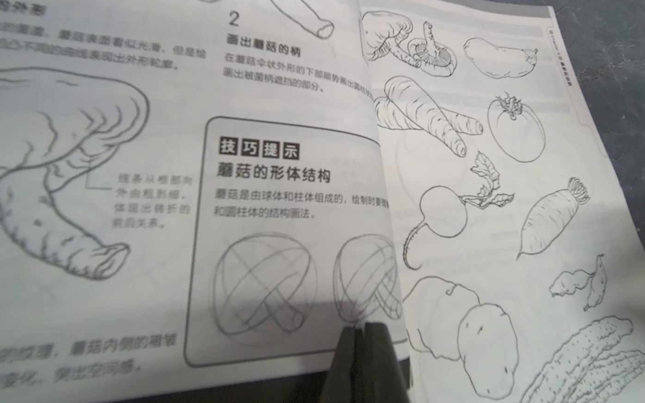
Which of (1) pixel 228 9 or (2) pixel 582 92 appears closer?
(1) pixel 228 9

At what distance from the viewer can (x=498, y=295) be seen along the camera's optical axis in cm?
14.4

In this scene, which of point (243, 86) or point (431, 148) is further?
point (431, 148)

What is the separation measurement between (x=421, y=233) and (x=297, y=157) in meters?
0.071

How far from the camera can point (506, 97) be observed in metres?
0.184

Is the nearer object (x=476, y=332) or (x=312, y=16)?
(x=312, y=16)

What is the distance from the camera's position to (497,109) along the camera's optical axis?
178 mm

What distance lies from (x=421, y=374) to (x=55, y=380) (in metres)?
0.111

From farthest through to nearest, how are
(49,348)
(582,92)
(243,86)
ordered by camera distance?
(582,92)
(243,86)
(49,348)

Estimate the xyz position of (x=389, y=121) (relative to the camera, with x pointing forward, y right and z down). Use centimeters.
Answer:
(15.4, 3.5, -3.9)

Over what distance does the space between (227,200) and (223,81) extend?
0.036m

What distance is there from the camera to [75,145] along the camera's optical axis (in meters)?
0.088

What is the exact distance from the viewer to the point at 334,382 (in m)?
0.076

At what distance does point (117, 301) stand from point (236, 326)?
29 millimetres

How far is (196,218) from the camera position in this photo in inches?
3.62

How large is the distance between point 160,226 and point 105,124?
3.0 centimetres

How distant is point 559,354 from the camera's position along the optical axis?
145 mm

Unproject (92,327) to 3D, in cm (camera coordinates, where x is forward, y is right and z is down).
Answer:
(8.3, -5.3, 2.7)

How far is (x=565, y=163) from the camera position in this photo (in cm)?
18.2

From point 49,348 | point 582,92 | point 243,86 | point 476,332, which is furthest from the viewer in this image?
point 582,92

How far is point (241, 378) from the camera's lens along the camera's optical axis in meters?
0.088

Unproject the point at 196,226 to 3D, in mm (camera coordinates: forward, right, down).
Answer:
(92, -34, 6)

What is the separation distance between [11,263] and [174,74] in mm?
57
